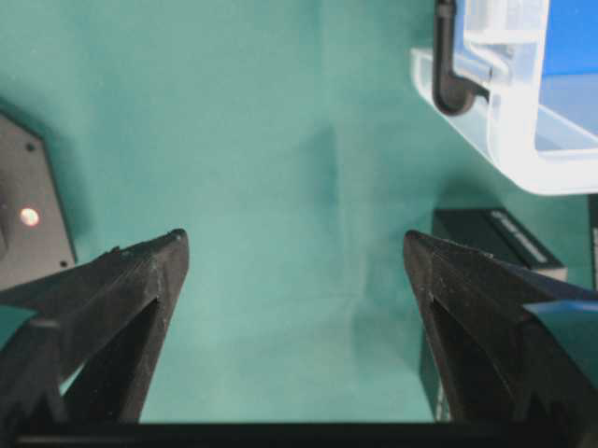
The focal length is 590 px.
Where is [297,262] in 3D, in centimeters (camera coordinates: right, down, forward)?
(0.6, 3.0, 42.1)

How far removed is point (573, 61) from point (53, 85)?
0.322 meters

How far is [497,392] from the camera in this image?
126mm

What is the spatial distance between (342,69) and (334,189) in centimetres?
7.9

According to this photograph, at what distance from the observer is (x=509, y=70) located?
0.714 feet

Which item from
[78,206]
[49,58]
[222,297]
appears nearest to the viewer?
[49,58]

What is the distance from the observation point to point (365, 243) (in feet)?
1.375

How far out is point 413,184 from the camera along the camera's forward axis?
0.405m

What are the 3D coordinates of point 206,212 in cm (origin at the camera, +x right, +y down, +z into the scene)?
(-5.6, -0.5, 40.1)

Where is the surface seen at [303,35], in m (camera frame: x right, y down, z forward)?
(0.009, -0.112, 0.361)

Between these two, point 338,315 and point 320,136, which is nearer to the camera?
point 320,136

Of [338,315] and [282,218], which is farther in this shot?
[338,315]

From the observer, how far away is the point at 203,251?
1.353ft

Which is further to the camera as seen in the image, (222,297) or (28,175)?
(222,297)

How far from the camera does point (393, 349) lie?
45.7cm

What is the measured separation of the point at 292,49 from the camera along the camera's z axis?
0.364 metres

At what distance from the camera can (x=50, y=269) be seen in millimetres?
394

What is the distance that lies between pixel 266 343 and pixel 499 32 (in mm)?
299

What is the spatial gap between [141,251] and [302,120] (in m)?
0.256

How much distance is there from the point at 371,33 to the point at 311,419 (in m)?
0.301

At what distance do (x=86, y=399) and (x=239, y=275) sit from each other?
0.296 m

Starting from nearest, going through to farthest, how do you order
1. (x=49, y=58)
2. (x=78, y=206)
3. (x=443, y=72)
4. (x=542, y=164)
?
(x=542, y=164), (x=443, y=72), (x=49, y=58), (x=78, y=206)

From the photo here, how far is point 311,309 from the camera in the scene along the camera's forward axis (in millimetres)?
437
